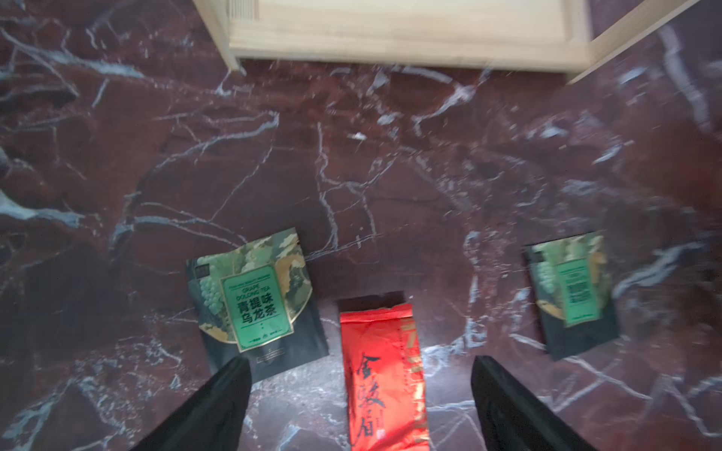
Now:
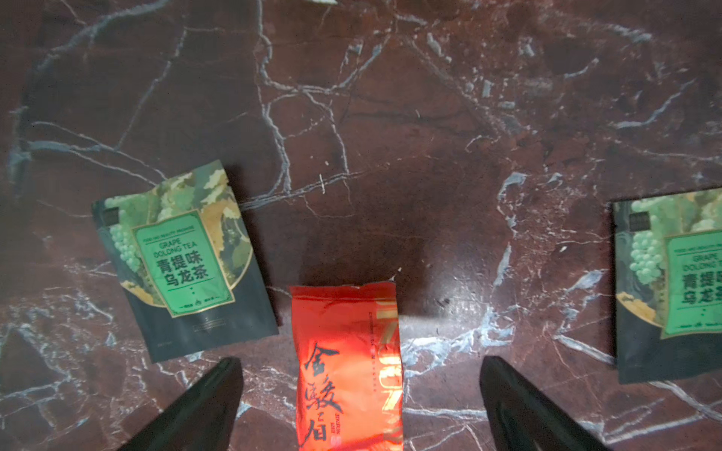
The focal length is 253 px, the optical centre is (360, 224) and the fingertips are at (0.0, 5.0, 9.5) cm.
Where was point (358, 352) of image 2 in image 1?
[392, 356]
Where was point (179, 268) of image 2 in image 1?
[255, 308]
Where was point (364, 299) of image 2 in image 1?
[393, 317]
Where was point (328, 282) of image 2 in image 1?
[363, 310]
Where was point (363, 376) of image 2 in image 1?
[397, 374]
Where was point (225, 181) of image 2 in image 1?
[296, 241]
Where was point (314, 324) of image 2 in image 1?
[360, 340]
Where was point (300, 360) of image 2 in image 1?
[351, 370]
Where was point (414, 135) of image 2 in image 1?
[413, 210]
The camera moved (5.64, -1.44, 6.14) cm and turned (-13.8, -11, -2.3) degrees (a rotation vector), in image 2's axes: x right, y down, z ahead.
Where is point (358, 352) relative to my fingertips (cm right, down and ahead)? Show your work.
Same point in image 1: (392, 356)
Lens distortion: small
With the camera's turn undone = (392, 356) rotated by (13.8, 11, 2.3) degrees = (434, 291)
Parallax in x = 434 − 358 = 76 px
Pixels from centre = 434 − 360 = 74 px
Depth = (focal length × move right − pixels from centre × move ahead) ÷ parallax = (253 × 5.64 − 74 × 6.14) ÷ 76 = (1426.92 − 454.36) ÷ 76 = 972.56 ÷ 76 = 12.8 cm
Right of the camera ≈ -0.1 cm
Down from the camera ≈ 6.1 cm
From the fingertips = (right, down, depth) − fingertips = (-0.1, 6.1, 12.8) − (0.0, 5.0, 9.5) = (-0.1, 1.1, 3.3) cm
Would the fingertips close on that exact spot? no
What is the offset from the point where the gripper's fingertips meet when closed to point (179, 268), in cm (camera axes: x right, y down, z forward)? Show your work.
Same point in image 1: (255, 308)
Lens distortion: small
With the camera's turn undone = (255, 308) rotated by (13.8, 11, 2.3) degrees = (310, 238)
Parallax in x = 310 − 179 = 131 px
Pixels from centre = 310 − 360 = -50 px
Depth = (focal length × move right − pixels from centre × move ahead) ÷ parallax = (253 × 5.64 − (-50) × 6.14) ÷ 131 = (1426.92 − (-307)) ÷ 131 = 1733.92 ÷ 131 = 13.2 cm
Right of the camera = (x − centre x) × depth ÷ focal length = (179 − 360) × 13.2 ÷ 253 = -9.4 cm
Down from the camera = (y − centre y) × depth ÷ focal length = (268 − 224) × 13.2 ÷ 253 = 2.3 cm
From the fingertips = (right, down, depth) − fingertips = (-9.4, 2.3, 13.2) − (0.0, 5.0, 9.5) = (-9.4, -2.7, 3.7) cm
Would the fingertips close on that exact spot? no
